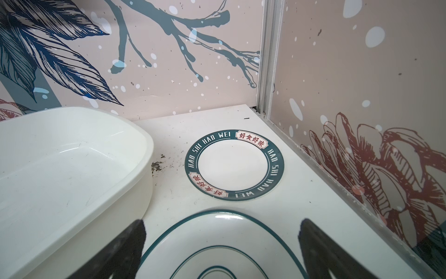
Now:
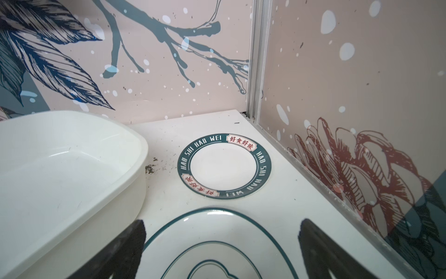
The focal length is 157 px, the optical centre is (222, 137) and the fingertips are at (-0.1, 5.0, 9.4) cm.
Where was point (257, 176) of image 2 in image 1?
[269, 176]
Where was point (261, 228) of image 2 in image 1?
[272, 233]
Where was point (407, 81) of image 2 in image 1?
out of view
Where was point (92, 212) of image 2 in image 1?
[98, 211]
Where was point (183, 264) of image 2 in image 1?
[190, 270]
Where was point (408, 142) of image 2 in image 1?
out of view
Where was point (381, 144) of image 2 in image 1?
[414, 144]
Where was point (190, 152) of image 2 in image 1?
[198, 149]
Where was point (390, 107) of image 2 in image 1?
[426, 101]
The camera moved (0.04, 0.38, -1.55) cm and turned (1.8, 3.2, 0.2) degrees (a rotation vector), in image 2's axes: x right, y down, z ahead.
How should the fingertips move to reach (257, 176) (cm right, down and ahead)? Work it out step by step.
Same point in image 1: (269, 176)
Lens distortion: small
Without the rotation = (269, 176) rotated by (-1.8, -3.2, -0.2) degrees = (260, 181)
Parallax in y = 181 - 176 = 5 px, too small to triangulate
Depth by eye: about 28.1 cm
Right of the camera: about 6.4 cm
Down from the camera: about 6.7 cm
From the fingertips = (right, down, depth) - fingertips = (6.4, 6.7, 28.1) - (-0.1, 5.0, 9.4) = (6.5, 1.7, 18.7) cm
Is that point where the fingertips would close? no
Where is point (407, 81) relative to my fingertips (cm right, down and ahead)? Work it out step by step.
Same point in image 1: out of view, so can't triangulate
Depth by eye: about 18.7 cm
Right of the camera: about 22.2 cm
Down from the camera: about -6.2 cm
From the fingertips = (right, down, depth) - fingertips = (22.2, -6.2, 18.7) - (-0.1, 5.0, 9.4) = (22.3, -11.2, 9.3) cm
Is that point where the fingertips would close? no
